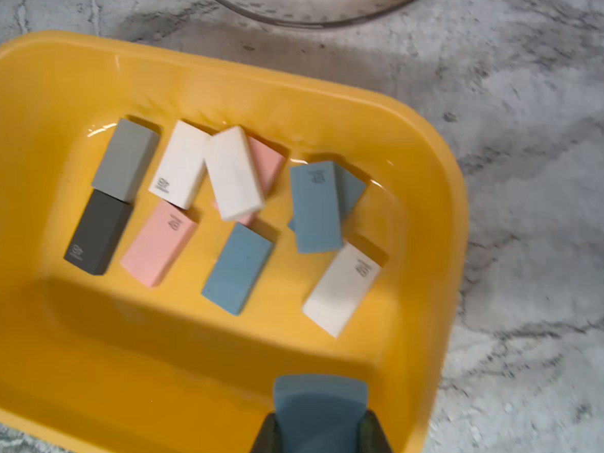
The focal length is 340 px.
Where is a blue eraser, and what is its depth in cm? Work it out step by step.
Location: (246, 252)
Endpoints: (218, 259), (256, 278)
Span in pixels = sqrt((256 - 218)^2 + (278 - 259)^2) = 42 px
Physical span ≈ 2.5 cm
Depth = focal length * physical span / span in pixels = 340 * 2.5 / 42 = 20.2 cm
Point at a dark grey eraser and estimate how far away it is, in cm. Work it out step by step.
Location: (133, 141)
Endpoints: (110, 195), (140, 125)
Span in pixels = sqrt((140 - 110)^2 + (195 - 125)^2) = 76 px
Physical span ≈ 4.5 cm
Depth = focal length * physical span / span in pixels = 340 * 4.5 / 76 = 20.1 cm
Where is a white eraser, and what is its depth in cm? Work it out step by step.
Location: (341, 289)
Endpoints: (318, 324), (364, 255)
Span in pixels = sqrt((364 - 318)^2 + (324 - 255)^2) = 83 px
Physical span ≈ 4.4 cm
Depth = focal length * physical span / span in pixels = 340 * 4.4 / 83 = 18.0 cm
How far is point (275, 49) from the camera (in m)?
0.223
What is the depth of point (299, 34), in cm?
22.0
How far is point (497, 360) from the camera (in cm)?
18.9
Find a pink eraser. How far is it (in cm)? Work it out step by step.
Location: (167, 231)
Endpoints: (135, 277), (180, 211)
Span in pixels = sqrt((180 - 135)^2 + (277 - 211)^2) = 80 px
Physical span ≈ 4.5 cm
Depth = focal length * physical span / span in pixels = 340 * 4.5 / 80 = 19.1 cm
